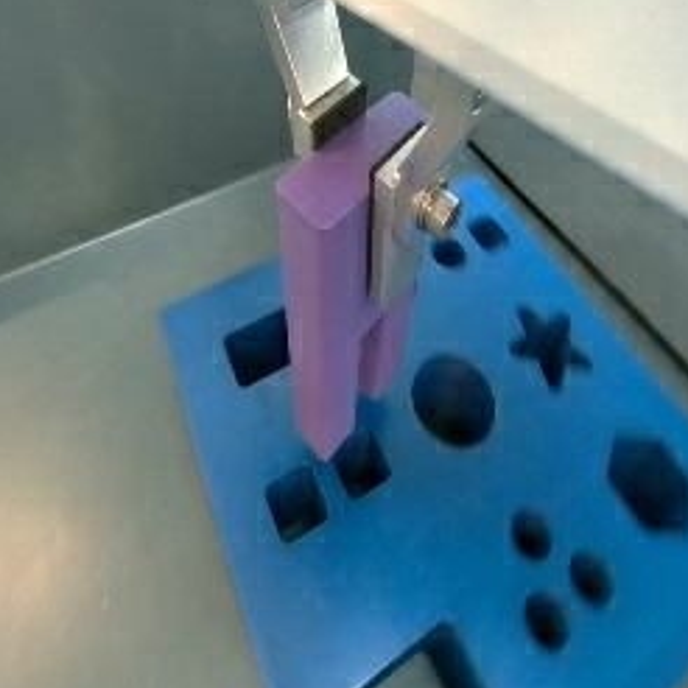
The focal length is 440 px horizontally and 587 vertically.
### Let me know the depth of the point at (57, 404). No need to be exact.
roughly 27 cm

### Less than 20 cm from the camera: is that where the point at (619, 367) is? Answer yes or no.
no

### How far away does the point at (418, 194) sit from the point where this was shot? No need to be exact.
roughly 11 cm

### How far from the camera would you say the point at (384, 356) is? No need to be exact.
roughly 19 cm

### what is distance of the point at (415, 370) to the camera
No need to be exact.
roughly 23 cm

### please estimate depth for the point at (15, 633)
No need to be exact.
roughly 21 cm

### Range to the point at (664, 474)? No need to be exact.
roughly 22 cm

